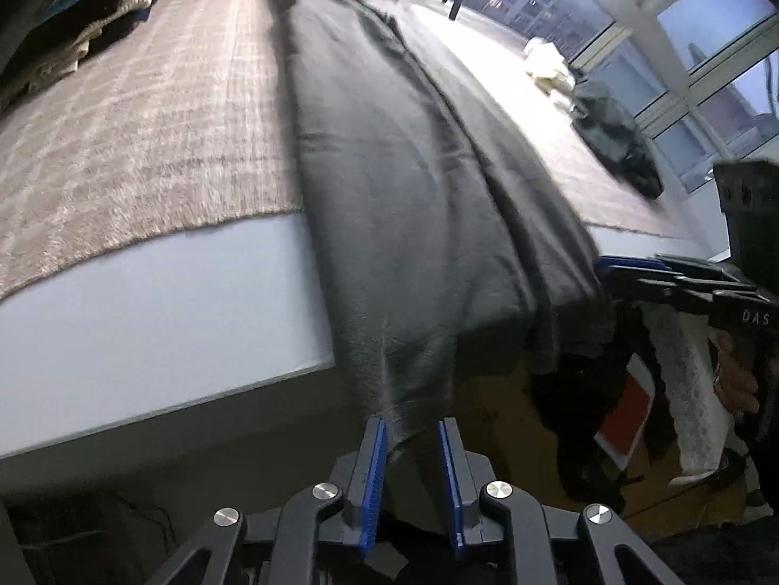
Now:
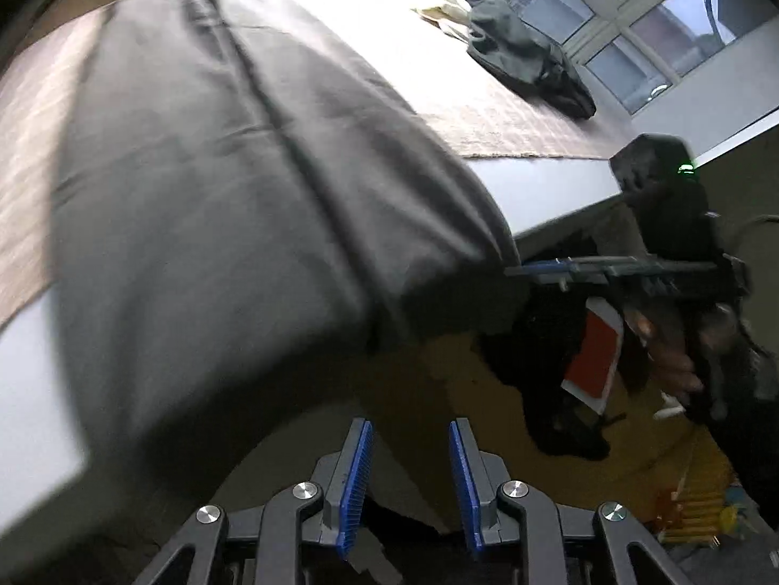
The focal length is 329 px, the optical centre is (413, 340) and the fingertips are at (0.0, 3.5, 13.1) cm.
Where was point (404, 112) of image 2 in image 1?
[550, 179]
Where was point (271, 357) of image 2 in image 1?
[484, 319]
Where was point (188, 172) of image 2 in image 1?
[426, 174]
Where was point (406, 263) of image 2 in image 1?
[558, 286]
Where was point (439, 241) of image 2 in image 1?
[574, 278]
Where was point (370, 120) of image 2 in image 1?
[533, 181]
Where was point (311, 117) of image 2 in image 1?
[499, 165]
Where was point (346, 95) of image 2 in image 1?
[516, 156]
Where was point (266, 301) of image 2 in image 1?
[483, 282]
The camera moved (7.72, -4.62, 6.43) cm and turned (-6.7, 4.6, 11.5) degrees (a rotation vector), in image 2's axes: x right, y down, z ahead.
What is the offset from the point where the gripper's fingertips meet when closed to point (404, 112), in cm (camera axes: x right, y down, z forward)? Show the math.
Match in image 1: (550, 179)
Lens distortion: too large to triangulate
Depth ≈ 18.3 cm
Right of the camera ≈ -0.6 cm
Down from the camera ≈ -15.4 cm
Offset = (right, down, depth) − fingertips = (-0.6, -15.4, 18.3) − (0.0, 3.5, 13.1) = (-0.6, -18.9, 5.2) cm
Between the fingers? no
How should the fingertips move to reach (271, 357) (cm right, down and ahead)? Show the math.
Match in image 1: (484, 319)
Lens distortion: small
Corrected for the turn = (484, 319) rotated by (6.7, -4.6, -11.5) degrees = (448, 269)
Disparity in x = 448 − 271 = 177 px
Pixels from centre = 448 − 413 = 35 px
Depth = (focal length × move right − pixels from centre × move ahead) ÷ disparity = (329 × 7.72 − 35 × 6.43) ÷ 177 = (2539.88 − 225.05) ÷ 177 = 2314.83 ÷ 177 = 13.1 cm
Right of the camera ≈ -6.1 cm
Down from the camera ≈ 0.7 cm
Offset = (right, down, depth) − fingertips = (-6.1, 0.7, 13.1) − (0.0, 3.5, 13.1) = (-6.1, -2.8, 0.0) cm
Between the fingers? no
